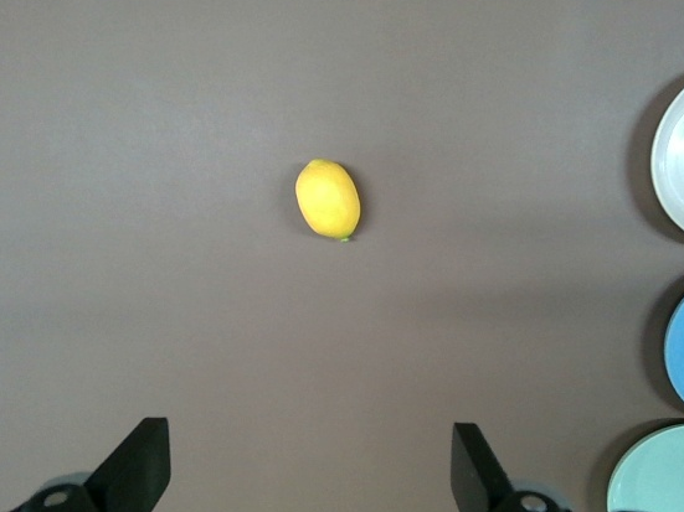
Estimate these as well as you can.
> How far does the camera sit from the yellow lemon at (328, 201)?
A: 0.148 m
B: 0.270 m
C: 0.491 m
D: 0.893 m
C
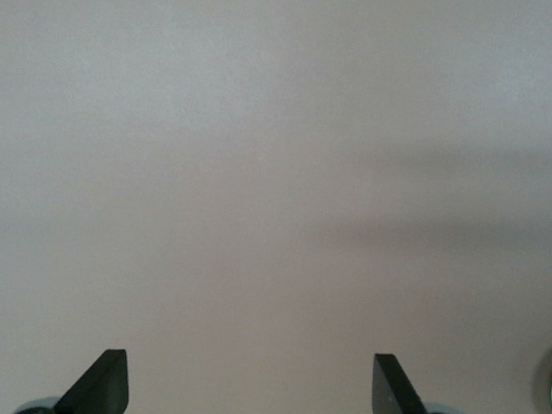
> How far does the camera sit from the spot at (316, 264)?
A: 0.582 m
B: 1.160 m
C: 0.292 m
A
